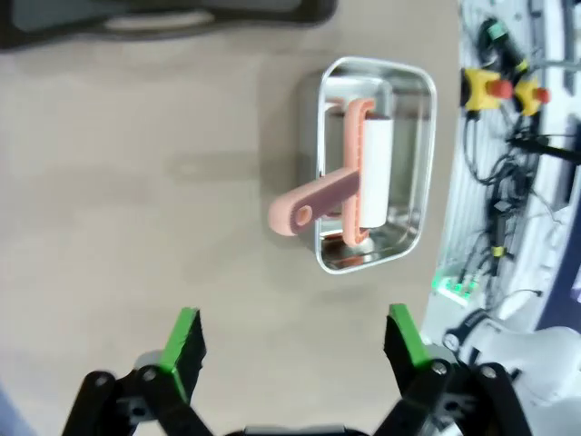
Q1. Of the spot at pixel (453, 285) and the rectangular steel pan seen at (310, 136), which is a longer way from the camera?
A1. the spot at pixel (453, 285)

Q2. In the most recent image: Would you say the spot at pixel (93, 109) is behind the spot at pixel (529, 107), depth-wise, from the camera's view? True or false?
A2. false

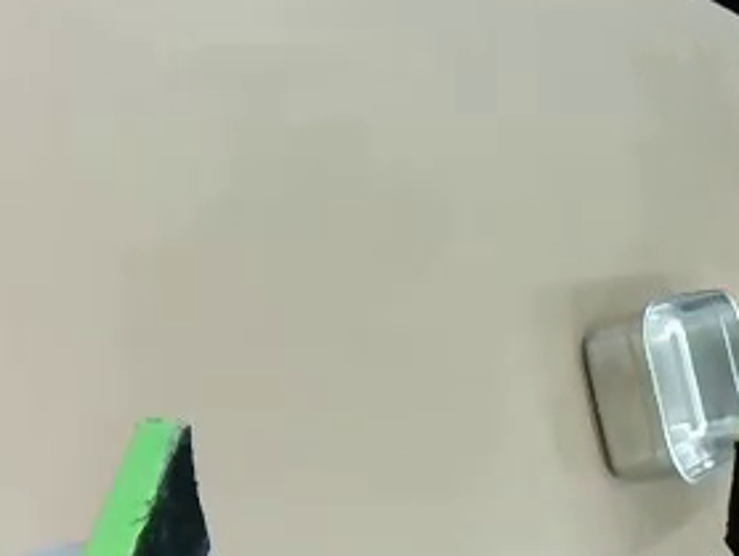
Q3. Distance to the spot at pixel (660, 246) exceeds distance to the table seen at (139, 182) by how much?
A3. 14.7 in

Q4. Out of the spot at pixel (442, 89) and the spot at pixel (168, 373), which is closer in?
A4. the spot at pixel (168, 373)

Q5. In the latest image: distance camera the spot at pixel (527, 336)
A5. 24.0 in

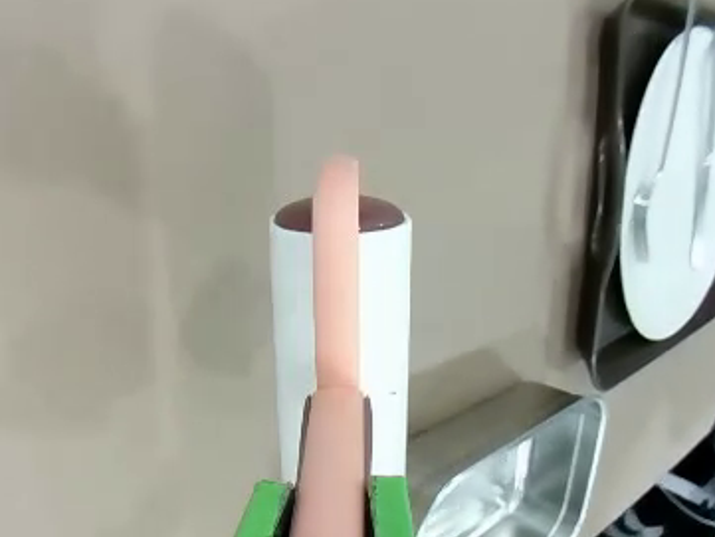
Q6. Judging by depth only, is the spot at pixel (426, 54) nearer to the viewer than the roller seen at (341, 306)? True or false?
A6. false

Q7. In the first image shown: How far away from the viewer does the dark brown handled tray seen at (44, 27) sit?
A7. 6.5 in

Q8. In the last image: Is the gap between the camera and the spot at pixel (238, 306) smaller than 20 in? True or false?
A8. true

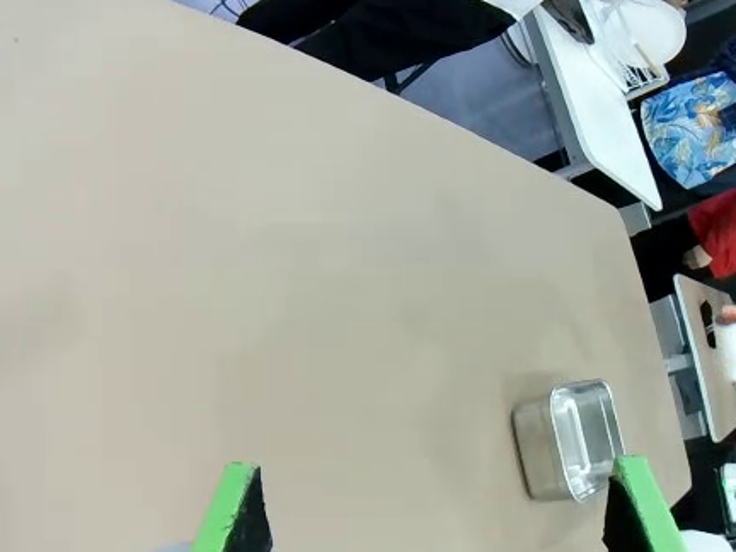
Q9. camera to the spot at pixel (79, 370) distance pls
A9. 12.7 in

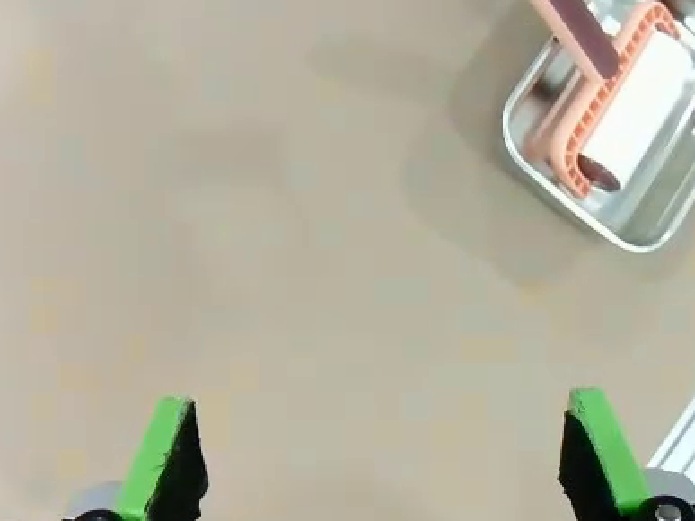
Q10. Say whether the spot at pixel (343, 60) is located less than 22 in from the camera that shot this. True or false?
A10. true

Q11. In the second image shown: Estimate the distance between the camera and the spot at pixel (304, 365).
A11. 18.2 in

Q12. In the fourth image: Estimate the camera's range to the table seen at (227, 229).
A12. 17.3 in

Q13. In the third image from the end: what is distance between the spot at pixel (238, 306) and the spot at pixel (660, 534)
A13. 90.1 in

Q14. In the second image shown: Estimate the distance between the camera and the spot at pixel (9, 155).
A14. 14.5 in

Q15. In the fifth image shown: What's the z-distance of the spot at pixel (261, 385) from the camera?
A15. 15.7 in

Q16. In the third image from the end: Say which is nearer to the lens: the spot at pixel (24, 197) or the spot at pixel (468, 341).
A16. the spot at pixel (24, 197)

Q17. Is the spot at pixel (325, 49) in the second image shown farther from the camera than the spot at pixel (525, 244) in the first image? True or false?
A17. false

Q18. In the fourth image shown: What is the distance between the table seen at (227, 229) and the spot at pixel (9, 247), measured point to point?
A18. 6.5 in

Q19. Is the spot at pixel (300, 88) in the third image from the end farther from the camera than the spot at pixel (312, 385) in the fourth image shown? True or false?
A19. false

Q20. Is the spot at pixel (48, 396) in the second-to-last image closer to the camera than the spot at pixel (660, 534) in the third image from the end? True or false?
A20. true

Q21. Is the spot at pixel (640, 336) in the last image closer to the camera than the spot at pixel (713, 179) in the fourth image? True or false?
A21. true

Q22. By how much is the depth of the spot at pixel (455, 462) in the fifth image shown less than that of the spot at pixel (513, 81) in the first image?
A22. 7.9 in

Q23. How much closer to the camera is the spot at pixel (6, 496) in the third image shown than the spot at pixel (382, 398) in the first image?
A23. 11.6 in

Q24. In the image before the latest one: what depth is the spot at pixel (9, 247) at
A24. 12.3 in

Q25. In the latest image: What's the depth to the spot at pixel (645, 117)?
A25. 14.2 in

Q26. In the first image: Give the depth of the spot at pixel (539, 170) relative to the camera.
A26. 29.0 in

